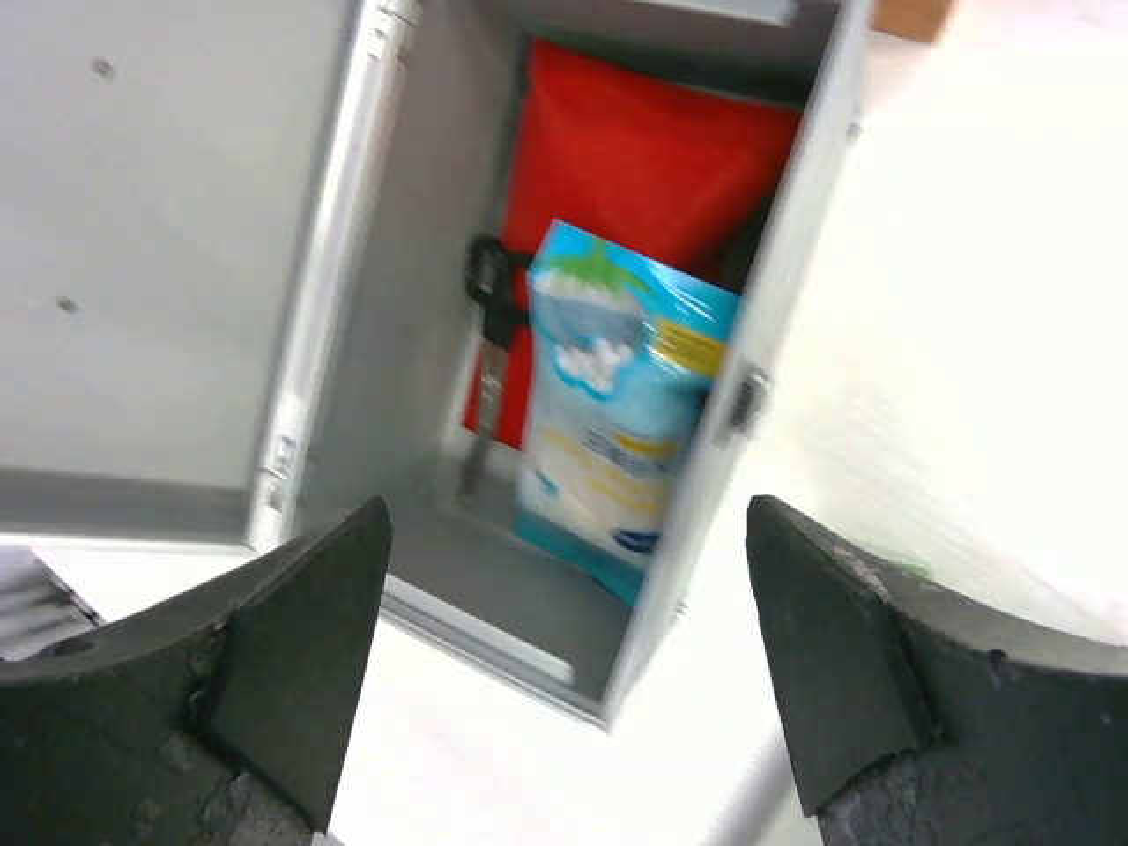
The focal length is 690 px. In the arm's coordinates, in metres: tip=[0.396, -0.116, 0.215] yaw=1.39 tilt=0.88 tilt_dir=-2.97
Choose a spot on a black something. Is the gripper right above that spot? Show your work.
Black something: at (494, 282)
Where the gripper would land: (700, 447)
Gap right in the picture: about -0.100 m
Gap up in the picture: about 0.073 m
Picture right, in the arm's axes = (cos(yaw), sin(yaw)) = (cos(1.39), sin(1.39)) = (0.180, 0.984)
Picture up, in the arm's axes = (-sin(yaw), cos(yaw)) = (-0.984, 0.180)
Move = gap right * picture right + gap up * picture up = -0.100 * (0.180, 0.984) + 0.073 * (-0.984, 0.180) = (-0.090, -0.085) m
Target = tip + move = (0.396, -0.116) + (-0.090, -0.085) = (0.306, -0.201) m
Length of the move = sqrt((-0.090)^2 + (-0.085)^2) = 0.124 m
Lined up (within 0.02 m)? 0.124 >= 0.02, so no
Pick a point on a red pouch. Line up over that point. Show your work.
Red pouch: at (653, 159)
Where the gripper would land: (700, 447)
Gap right in the picture: about -0.017 m
Gap up in the picture: about 0.114 m
Picture right, in the arm's axes = (cos(yaw), sin(yaw)) = (cos(1.39), sin(1.39)) = (0.180, 0.984)
Picture up, in the arm's axes = (-sin(yaw), cos(yaw)) = (-0.984, 0.180)
Move = gap right * picture right + gap up * picture up = -0.017 * (0.180, 0.984) + 0.114 * (-0.984, 0.180) = (-0.115, 0.004) m
Target = tip + move = (0.396, -0.116) + (-0.115, 0.004) = (0.281, -0.112) m
Length of the move = sqrt((-0.115)^2 + 0.004^2) = 0.115 m
Already lined up (within 0.02 m)? 0.115 >= 0.02, so no
